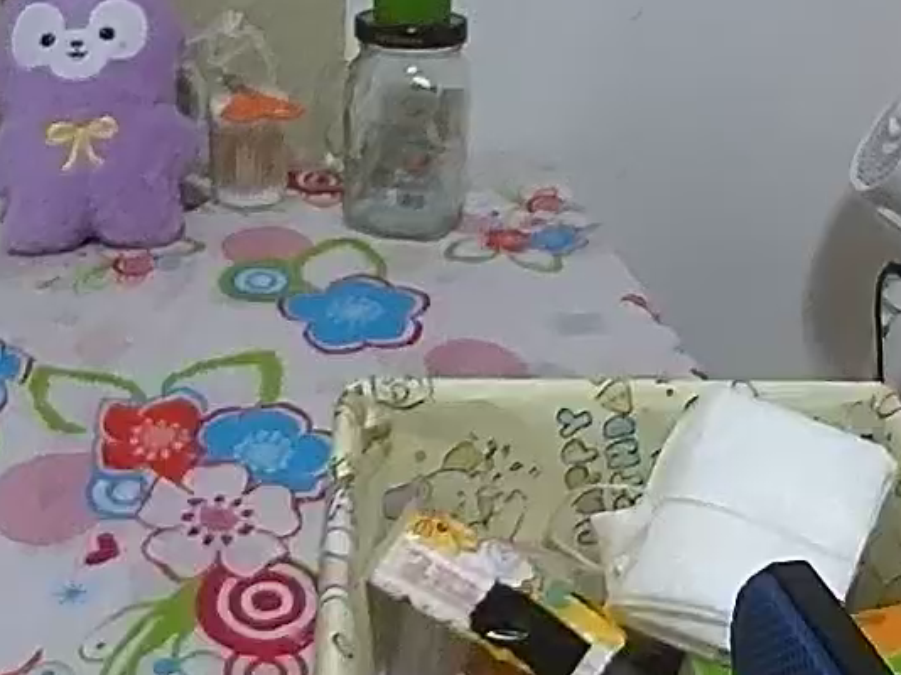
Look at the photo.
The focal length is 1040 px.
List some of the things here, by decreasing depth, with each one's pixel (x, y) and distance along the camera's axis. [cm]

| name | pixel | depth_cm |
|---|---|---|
| small orange-lidded jar | [250, 130] | 70.0 |
| glass jar | [405, 161] | 66.3 |
| white folded cloth | [744, 485] | 28.3 |

